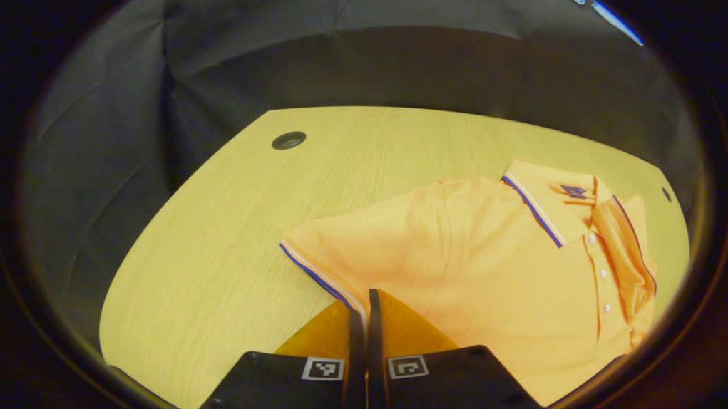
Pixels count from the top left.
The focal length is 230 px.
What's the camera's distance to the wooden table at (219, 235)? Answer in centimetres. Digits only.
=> 22.0
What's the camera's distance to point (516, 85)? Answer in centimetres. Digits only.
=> 27.8
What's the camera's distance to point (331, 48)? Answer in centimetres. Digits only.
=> 32.2
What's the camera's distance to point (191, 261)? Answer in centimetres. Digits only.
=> 19.6
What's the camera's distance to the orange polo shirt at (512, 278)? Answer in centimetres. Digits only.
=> 15.2
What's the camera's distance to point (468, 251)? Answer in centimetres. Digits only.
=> 16.9
